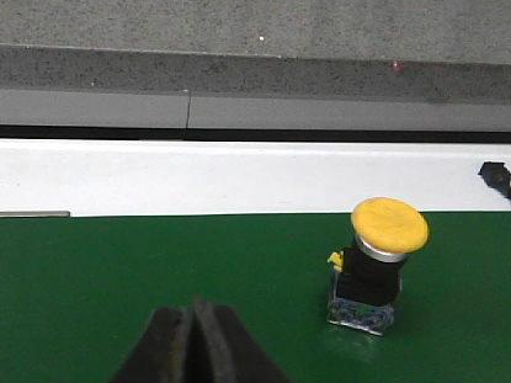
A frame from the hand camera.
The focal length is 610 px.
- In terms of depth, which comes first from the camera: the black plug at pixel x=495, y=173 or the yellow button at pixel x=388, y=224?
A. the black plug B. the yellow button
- B.
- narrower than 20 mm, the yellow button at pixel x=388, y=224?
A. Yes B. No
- B.
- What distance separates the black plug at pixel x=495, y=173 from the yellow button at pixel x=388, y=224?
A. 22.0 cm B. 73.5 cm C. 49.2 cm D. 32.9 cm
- D.
